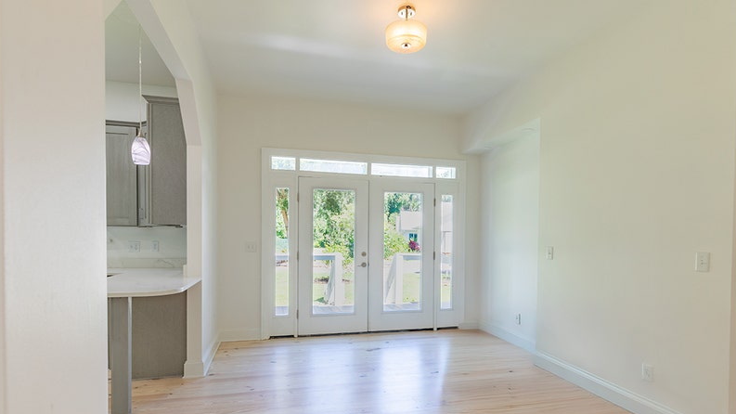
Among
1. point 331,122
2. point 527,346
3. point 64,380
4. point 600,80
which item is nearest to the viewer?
point 64,380

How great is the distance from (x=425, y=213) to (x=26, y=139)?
184 inches

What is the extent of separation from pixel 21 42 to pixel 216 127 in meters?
4.20

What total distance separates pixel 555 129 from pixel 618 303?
1679 millimetres

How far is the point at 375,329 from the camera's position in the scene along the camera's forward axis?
486cm

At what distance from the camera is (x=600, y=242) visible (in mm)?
2963

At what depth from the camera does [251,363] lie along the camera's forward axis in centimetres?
375

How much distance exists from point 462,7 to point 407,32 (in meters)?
0.49

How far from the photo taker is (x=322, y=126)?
4.84 meters

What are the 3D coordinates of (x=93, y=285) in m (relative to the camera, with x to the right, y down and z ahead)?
(-0.58, 0.17, 0.82)

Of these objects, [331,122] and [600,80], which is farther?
[331,122]

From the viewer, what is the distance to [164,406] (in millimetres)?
2856

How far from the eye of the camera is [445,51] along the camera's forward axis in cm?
345

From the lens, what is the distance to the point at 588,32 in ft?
9.99

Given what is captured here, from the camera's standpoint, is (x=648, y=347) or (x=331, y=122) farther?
(x=331, y=122)

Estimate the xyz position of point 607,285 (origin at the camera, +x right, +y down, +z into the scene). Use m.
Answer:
(1.94, 0.63, 2.88)

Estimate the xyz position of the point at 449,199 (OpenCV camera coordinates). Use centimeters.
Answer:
(116, -11, 516)

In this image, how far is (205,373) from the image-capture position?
11.3 ft

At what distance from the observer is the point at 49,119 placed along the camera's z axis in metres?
0.65

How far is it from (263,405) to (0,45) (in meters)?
2.90

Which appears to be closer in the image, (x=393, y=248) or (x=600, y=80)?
(x=600, y=80)

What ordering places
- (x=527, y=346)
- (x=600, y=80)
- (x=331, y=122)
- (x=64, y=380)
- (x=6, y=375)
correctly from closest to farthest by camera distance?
(x=6, y=375) < (x=64, y=380) < (x=600, y=80) < (x=527, y=346) < (x=331, y=122)

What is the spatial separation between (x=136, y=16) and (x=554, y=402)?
3.85 meters
